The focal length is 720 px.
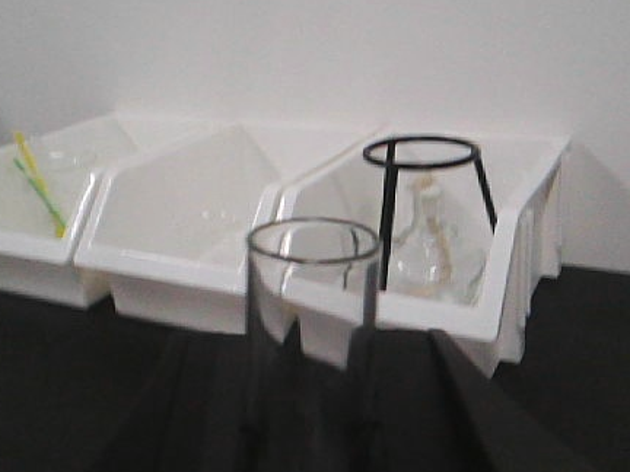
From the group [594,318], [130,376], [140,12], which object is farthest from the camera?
[140,12]

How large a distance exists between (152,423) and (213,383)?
0.014 meters

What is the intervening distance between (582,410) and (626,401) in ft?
0.096

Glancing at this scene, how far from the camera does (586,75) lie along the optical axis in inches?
21.91

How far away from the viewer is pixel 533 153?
1.900ft

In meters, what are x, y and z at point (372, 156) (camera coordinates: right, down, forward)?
(0.040, -0.055, 0.495)

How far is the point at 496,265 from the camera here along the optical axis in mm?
422

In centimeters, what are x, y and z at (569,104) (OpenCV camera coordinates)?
(20.1, -10.4, 57.0)

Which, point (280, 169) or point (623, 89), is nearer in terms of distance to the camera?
point (623, 89)

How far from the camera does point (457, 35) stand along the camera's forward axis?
0.589 m

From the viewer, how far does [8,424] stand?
0.450m

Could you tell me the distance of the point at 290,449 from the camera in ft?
0.321

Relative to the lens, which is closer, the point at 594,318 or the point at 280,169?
the point at 594,318

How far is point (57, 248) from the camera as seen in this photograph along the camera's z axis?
0.556 meters

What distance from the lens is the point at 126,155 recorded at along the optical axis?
76.5 centimetres

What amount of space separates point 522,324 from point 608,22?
0.241 meters

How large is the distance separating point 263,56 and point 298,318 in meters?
0.605

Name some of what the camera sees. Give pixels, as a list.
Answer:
- clear test tube (309, 359)
